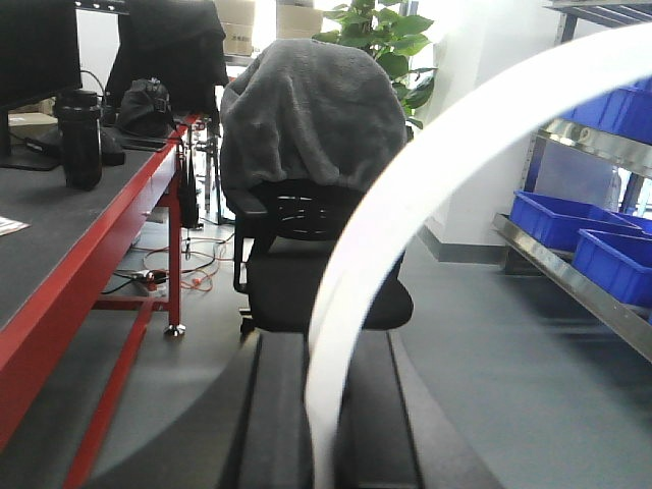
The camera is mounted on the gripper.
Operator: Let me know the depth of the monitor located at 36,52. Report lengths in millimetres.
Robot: 1206 millimetres
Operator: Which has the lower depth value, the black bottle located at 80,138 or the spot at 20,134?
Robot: the black bottle located at 80,138
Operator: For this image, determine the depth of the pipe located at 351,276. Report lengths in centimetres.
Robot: 8.5 centimetres
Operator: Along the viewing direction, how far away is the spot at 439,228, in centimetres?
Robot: 268.2 centimetres
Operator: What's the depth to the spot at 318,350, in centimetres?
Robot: 8.7 centimetres
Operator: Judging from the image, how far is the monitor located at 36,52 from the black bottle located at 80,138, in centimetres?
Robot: 31.9 centimetres
